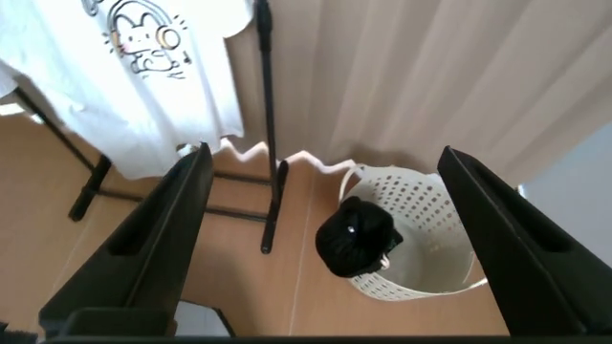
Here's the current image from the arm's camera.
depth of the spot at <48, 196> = 1175 mm.
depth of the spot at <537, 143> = 990 mm.
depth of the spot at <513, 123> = 937 mm.
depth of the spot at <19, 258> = 1041 mm.
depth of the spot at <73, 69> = 585 mm.
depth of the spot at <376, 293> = 917 mm.
